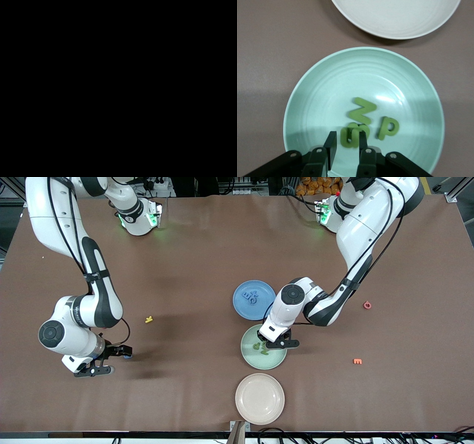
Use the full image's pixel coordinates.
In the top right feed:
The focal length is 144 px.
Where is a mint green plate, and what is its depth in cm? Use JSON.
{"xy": [311, 96], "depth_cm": 18.3}
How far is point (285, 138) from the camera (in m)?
0.163
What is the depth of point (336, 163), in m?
0.186
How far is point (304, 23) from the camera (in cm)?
19.8
